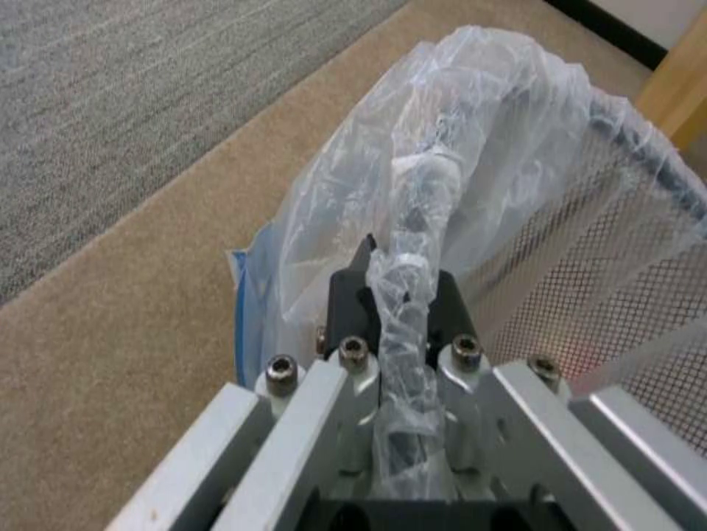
What's nearer the camera in this picture, the translucent bag at (472, 148) or point (227, 153)?

The translucent bag at (472, 148) is closer to the camera.

Is point (335, 105) more in the foreground than point (460, 313)?

no

how far away is point (592, 237) from the camera in this shot
A rough figure will do.

20 centimeters or so.

Tell me whether point (26, 271) is closer to the camera than point (521, 428).

no

Estimate depth: point (409, 256). A rough figure will do.

Approximately 11 centimeters.

In three-dimensional space, how far apart are point (592, 237) and the translucent bag at (472, 148)? A rough figure will do.

Around 12 centimeters.

